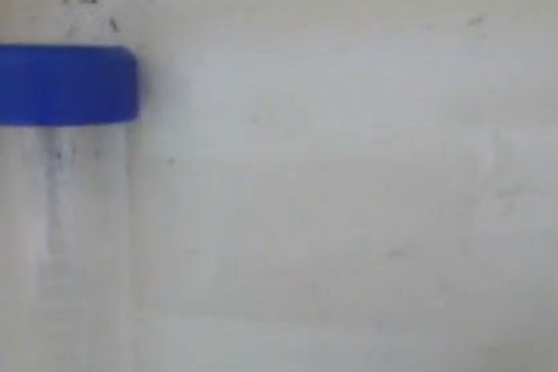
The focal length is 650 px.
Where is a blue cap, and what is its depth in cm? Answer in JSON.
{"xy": [44, 85], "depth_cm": 11.3}
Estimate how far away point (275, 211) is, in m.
0.135
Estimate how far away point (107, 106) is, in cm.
12.5
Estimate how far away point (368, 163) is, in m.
0.129
